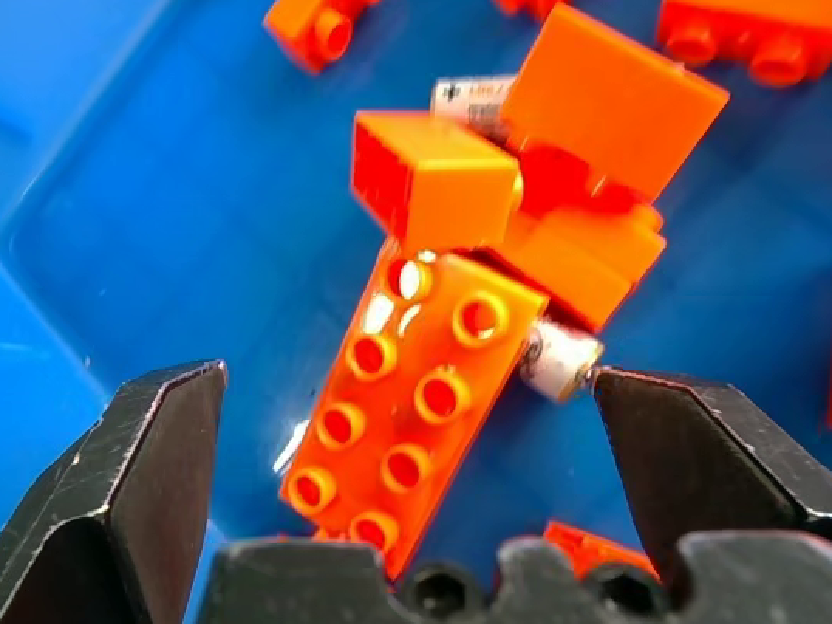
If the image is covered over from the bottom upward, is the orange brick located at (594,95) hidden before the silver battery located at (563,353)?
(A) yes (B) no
B
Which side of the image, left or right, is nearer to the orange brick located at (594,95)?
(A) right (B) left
A
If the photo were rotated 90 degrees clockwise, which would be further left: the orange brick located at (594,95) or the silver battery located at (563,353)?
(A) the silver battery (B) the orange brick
A
